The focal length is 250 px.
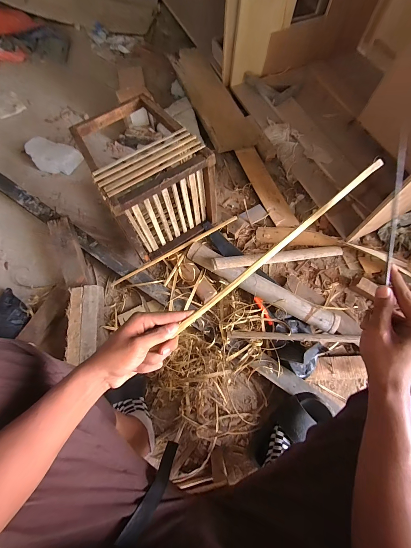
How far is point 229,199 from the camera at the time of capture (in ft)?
3.28

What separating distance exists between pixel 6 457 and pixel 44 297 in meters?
0.66

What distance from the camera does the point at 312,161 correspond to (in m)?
1.00

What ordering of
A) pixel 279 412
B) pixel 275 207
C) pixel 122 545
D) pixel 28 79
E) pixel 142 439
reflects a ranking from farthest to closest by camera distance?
1. pixel 28 79
2. pixel 275 207
3. pixel 279 412
4. pixel 142 439
5. pixel 122 545

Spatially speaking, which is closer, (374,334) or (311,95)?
(374,334)

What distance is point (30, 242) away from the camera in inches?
37.05

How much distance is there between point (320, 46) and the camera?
1.24 meters

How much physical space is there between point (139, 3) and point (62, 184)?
1.33m

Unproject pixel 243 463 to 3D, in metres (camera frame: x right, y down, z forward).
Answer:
(0.102, 0.516, 0.677)

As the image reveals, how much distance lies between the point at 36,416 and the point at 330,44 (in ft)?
5.98

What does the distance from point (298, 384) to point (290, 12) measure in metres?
1.41

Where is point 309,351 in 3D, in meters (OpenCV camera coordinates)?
(0.290, 0.215, 0.690)

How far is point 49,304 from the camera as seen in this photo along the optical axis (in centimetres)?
80.5

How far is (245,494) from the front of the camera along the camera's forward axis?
409 mm

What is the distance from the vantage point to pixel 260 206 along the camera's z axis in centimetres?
95.8

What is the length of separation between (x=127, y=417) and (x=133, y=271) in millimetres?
429

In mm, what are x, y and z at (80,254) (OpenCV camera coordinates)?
(-413, -63, 818)

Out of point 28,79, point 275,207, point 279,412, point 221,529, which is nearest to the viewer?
point 221,529

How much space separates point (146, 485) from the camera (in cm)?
39.7

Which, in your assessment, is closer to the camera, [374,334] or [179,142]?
[374,334]

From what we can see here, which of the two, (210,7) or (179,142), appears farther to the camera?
(210,7)

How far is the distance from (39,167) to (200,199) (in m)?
0.77

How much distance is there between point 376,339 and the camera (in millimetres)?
314
